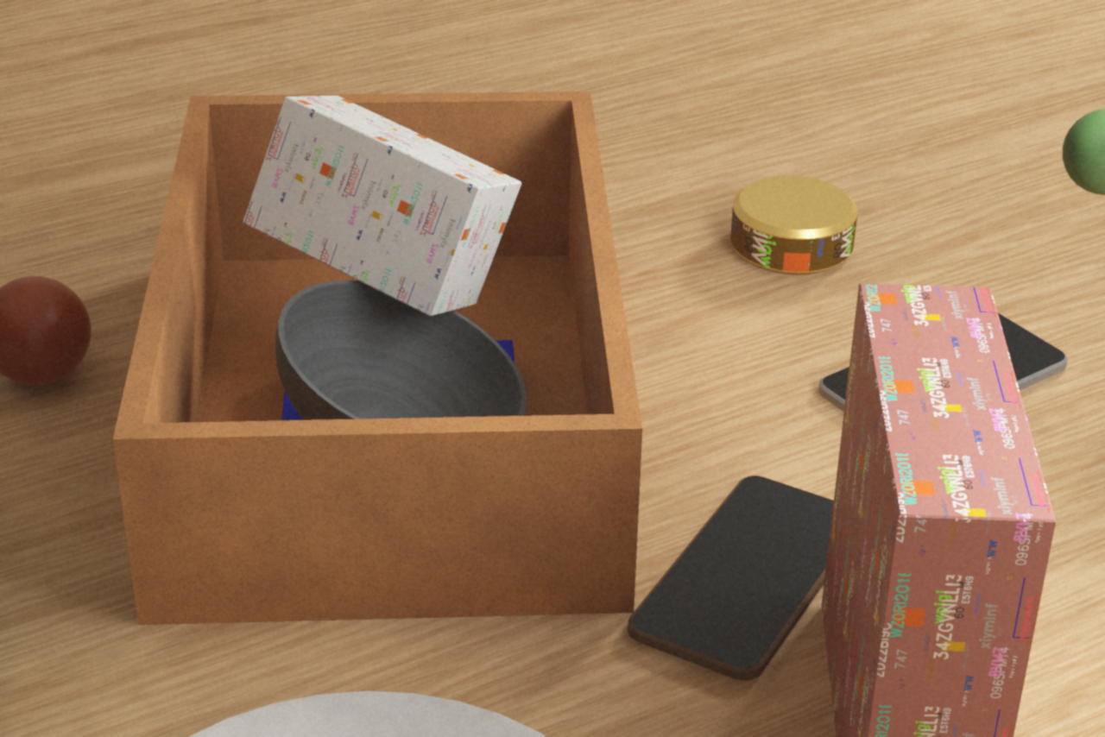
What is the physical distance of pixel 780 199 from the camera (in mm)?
1348

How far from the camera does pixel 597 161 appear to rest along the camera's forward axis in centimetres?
120.9

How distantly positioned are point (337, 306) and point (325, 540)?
0.18 metres

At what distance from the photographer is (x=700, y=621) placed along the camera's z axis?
1.02 meters

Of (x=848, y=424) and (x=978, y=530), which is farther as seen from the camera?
(x=848, y=424)

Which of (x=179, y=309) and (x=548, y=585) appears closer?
(x=548, y=585)

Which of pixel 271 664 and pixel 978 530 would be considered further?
pixel 271 664

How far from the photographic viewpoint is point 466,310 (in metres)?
1.28

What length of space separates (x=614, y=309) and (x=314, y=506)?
0.20 m

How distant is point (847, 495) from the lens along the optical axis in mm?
954

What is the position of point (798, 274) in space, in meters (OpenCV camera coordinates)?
(0.167, -0.063, 1.333)

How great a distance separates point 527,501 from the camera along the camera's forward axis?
3.273 feet

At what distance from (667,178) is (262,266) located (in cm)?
31.2

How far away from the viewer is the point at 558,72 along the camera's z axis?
159.1 centimetres

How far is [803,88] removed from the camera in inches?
61.93

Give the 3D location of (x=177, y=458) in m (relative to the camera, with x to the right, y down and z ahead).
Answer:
(-0.185, 0.045, 0.971)

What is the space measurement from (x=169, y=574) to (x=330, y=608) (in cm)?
8.5
